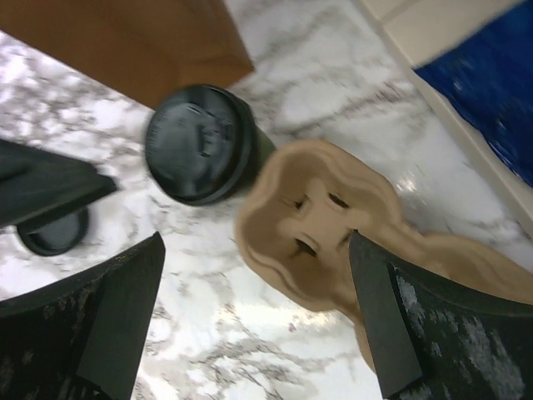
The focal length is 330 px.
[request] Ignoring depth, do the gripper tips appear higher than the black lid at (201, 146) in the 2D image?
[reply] no
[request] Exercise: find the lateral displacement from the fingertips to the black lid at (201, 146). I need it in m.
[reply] 0.040 to the left
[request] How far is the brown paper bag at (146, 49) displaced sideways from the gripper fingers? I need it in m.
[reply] 0.095 to the left
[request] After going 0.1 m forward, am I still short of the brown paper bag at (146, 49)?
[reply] yes
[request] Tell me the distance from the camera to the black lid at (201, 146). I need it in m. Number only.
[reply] 0.227
